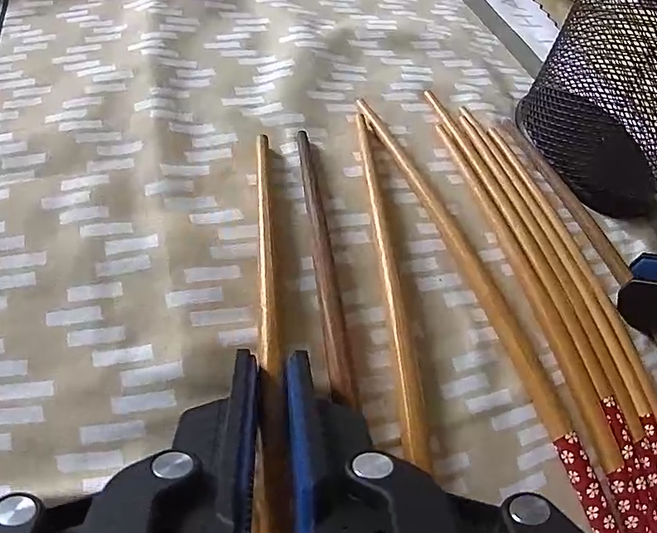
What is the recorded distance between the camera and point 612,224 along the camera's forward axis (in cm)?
19.9

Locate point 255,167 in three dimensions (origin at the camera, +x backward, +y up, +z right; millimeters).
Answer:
(-171, 34, -25)

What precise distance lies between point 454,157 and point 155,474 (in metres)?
0.16

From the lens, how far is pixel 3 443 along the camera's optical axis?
0.335 feet

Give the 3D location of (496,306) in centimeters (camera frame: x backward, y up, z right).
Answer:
(-15.7, -1.3, 5.4)

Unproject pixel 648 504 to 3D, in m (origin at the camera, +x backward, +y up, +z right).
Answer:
(-0.125, -0.075, 0.103)

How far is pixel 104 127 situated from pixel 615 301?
20.1cm

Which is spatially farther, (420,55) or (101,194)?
(420,55)

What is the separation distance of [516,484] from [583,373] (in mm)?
43

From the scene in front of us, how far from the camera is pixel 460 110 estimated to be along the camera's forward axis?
212 millimetres

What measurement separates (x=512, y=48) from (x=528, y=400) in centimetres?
21.5

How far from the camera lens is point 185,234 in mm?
150

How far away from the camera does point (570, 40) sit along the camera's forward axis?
0.592 ft

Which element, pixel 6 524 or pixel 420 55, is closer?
pixel 6 524

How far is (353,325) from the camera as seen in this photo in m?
0.15

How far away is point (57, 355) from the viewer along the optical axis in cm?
12.0

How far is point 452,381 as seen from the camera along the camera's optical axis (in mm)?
143

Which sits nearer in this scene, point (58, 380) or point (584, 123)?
point (58, 380)

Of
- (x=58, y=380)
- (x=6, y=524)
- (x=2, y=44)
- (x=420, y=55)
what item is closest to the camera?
(x=6, y=524)

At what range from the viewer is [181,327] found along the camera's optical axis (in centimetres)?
13.3

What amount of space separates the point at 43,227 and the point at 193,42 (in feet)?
0.37

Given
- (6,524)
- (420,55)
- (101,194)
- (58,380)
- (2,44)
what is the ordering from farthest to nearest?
1. (420,55)
2. (2,44)
3. (101,194)
4. (58,380)
5. (6,524)

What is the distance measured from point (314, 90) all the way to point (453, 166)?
64 millimetres
